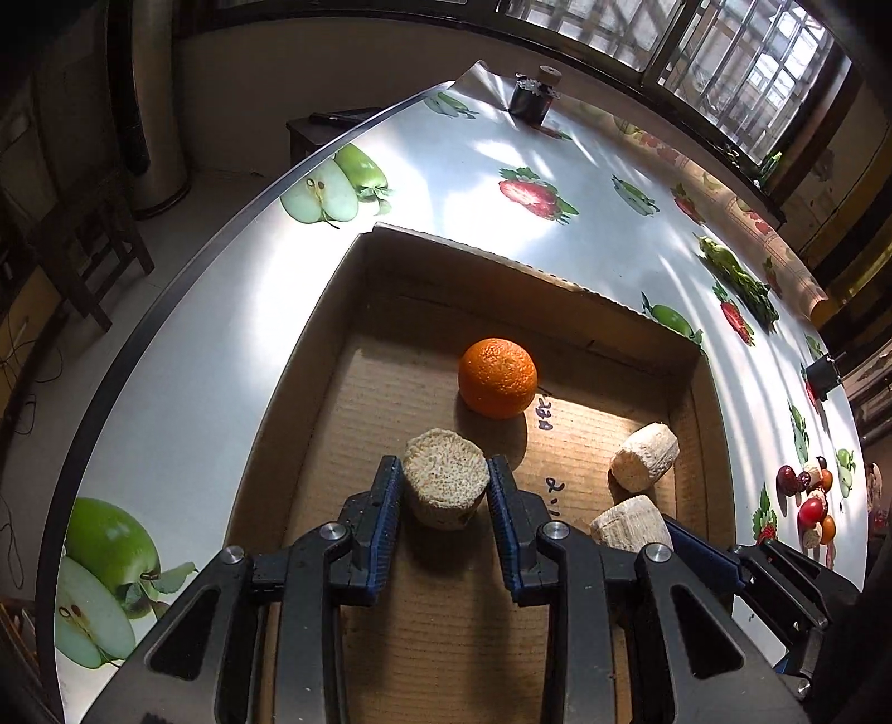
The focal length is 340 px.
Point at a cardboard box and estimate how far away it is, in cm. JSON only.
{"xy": [313, 329], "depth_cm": 11.7}
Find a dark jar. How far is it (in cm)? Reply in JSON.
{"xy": [533, 95], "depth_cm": 34.9}
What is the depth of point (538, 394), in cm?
16.2
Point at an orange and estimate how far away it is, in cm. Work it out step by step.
Pixel: (498, 377)
Edges: (497, 338), (497, 420)
Apparent span = 420 - 338 = 82 px
True span ≈ 3.4 cm
Depth = focal length · true span / apparent span = 340 · 3.4 / 82 = 14.1 cm
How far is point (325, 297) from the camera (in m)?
0.121
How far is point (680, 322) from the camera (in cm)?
23.5
